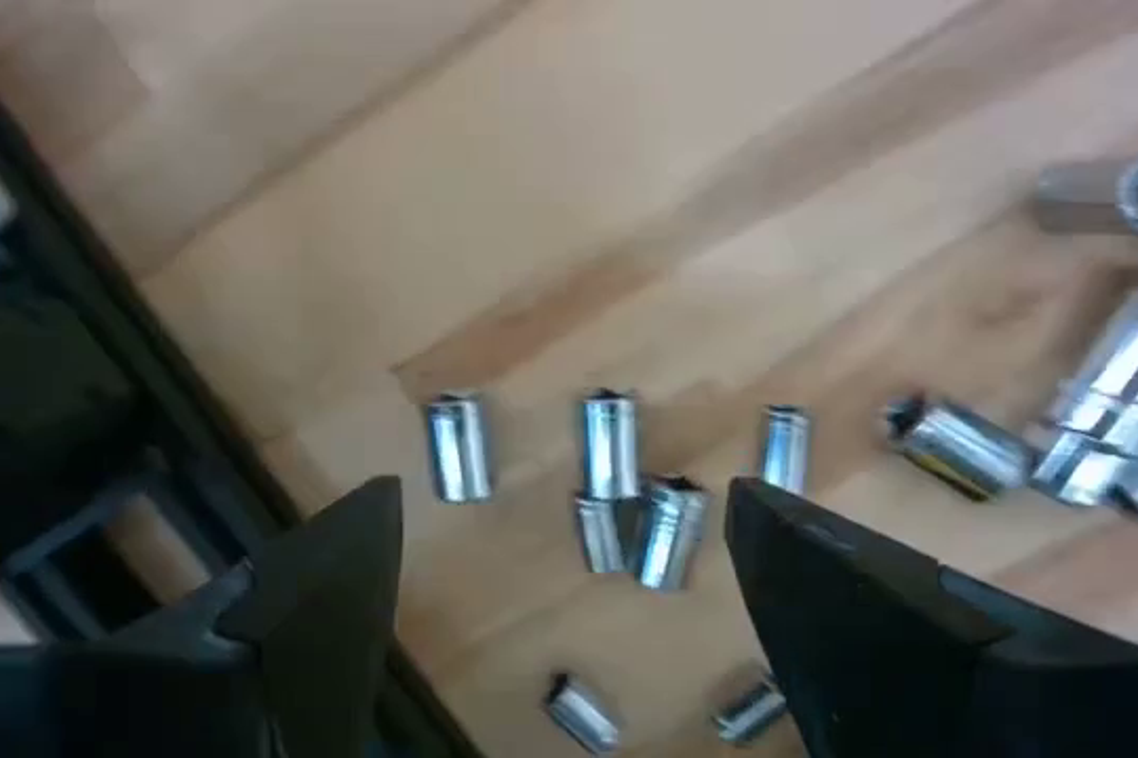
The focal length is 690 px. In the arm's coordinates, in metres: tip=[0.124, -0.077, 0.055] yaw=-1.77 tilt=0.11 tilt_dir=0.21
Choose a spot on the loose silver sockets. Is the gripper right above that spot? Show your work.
Loose silver sockets: at (616, 479)
Going straight down, the gripper lands at: (557, 393)
Offset right in the image ≈ 0.015 m
Offset up in the image ≈ -0.020 m
Image right, in the arm's axes = (cos(yaw), sin(yaw)) = (cos(-1.77), sin(-1.77)) = (-0.198, -0.980)
Image up, in the arm's axes = (-sin(yaw), cos(yaw)) = (0.980, -0.198)
Move = offset right * image right + offset up * image up = 0.015 * (-0.198, -0.980) + (-0.020) * (0.980, -0.198) = (-0.023, -0.011) m
Target = tip + move = (0.124, -0.077) + (-0.023, -0.011) = (0.101, -0.088) m
Distance to move = sqrt((-0.023)^2 + (-0.011)^2) = 0.025 m
Lined up (within 0.02 m)? 0.025 >= 0.02, so no
